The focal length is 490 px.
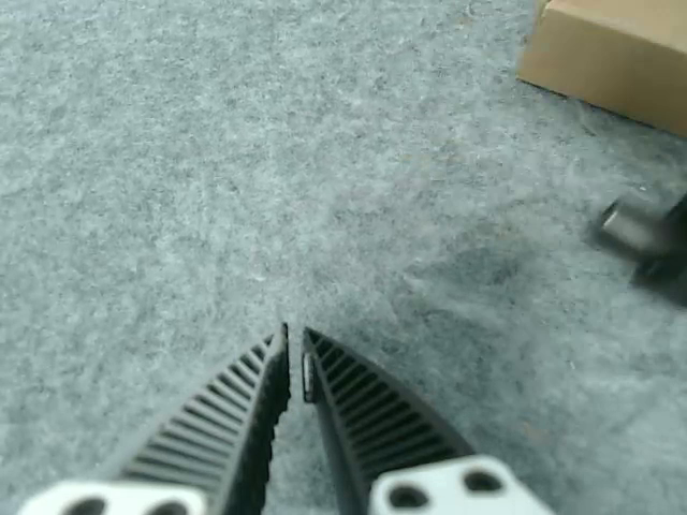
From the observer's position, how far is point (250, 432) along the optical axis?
9.1 centimetres

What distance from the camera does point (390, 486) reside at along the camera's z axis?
0.073m

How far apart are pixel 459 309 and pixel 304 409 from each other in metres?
0.064

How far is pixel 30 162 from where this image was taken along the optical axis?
0.194 metres

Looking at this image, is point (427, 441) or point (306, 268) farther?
point (306, 268)

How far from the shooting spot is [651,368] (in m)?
0.167

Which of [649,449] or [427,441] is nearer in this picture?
[427,441]

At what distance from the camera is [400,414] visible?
95 millimetres

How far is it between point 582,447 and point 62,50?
256 millimetres

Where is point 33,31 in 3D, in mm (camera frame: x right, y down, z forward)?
(-134, -99, 216)

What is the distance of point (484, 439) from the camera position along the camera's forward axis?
0.521 ft

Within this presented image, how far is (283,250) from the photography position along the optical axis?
0.181 meters

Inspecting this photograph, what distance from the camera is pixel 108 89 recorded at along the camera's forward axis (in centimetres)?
20.6

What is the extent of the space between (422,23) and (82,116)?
0.497 ft

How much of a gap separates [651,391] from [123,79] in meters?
0.234

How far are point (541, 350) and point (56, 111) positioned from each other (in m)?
0.211

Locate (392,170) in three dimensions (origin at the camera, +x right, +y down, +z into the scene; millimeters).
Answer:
(22, -34, 192)

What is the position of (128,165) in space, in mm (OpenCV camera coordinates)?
(-82, -36, 193)

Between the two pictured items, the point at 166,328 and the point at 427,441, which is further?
the point at 166,328

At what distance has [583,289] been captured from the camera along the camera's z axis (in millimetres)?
175

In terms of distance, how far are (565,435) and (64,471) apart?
0.161 m
